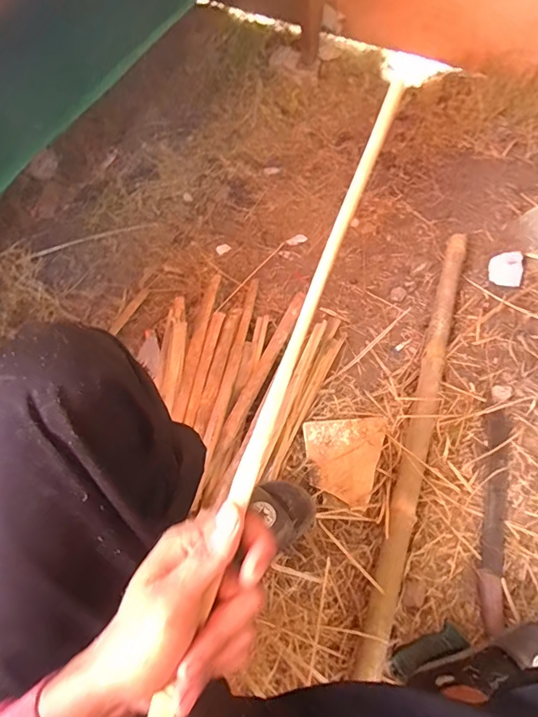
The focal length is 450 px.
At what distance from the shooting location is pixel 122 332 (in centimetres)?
91.0

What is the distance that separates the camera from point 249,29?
1.286 m

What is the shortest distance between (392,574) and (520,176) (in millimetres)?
939

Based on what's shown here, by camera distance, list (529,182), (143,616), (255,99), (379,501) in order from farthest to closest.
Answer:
(255,99) > (529,182) > (379,501) > (143,616)

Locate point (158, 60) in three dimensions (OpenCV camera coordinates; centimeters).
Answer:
(-30.2, -81.5, 121.8)

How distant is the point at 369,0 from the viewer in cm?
122.4

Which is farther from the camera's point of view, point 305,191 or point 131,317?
point 305,191

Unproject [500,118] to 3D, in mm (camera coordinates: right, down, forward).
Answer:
(578, -601, 1113)

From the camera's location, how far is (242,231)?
1.037 meters

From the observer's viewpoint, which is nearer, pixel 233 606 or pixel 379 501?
pixel 233 606

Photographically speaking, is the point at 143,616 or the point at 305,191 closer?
the point at 143,616

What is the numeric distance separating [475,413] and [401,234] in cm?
44.3

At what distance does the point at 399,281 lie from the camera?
95.1cm

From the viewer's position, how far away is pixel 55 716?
23.5 centimetres

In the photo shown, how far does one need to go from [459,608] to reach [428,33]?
4.625ft

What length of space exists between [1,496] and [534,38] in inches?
58.75

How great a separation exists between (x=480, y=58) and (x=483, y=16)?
9.4 centimetres

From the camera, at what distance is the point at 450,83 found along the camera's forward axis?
1190 millimetres

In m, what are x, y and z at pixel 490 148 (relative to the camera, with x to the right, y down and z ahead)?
(0.543, -0.514, 1.090)

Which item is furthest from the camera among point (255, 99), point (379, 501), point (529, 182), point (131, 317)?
point (255, 99)

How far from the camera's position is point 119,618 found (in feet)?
0.772

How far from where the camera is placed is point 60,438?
0.949 feet

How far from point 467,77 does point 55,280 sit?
1149 millimetres
